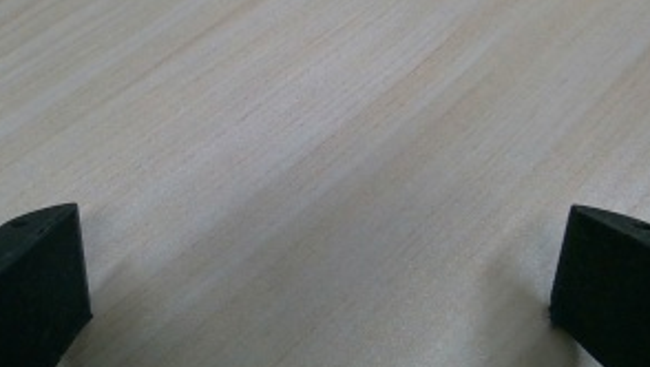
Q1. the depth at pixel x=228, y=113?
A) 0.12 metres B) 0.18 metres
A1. A

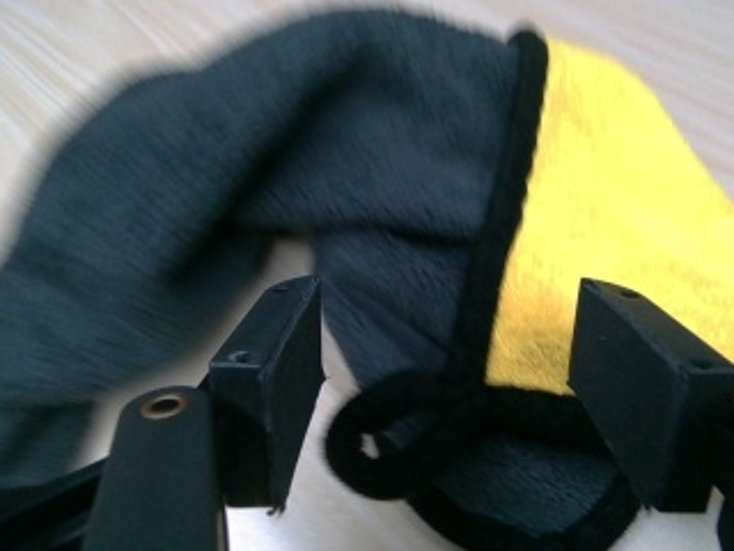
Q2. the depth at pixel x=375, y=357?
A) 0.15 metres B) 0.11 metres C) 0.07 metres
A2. A

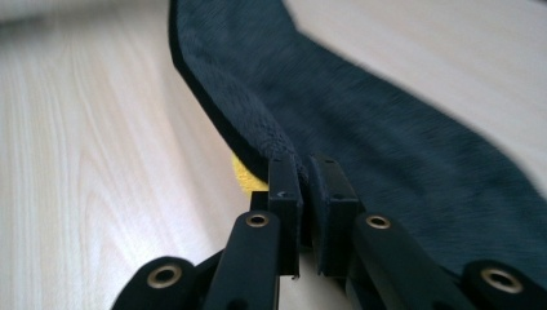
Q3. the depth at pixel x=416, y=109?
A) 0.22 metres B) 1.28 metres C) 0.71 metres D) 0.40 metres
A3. A

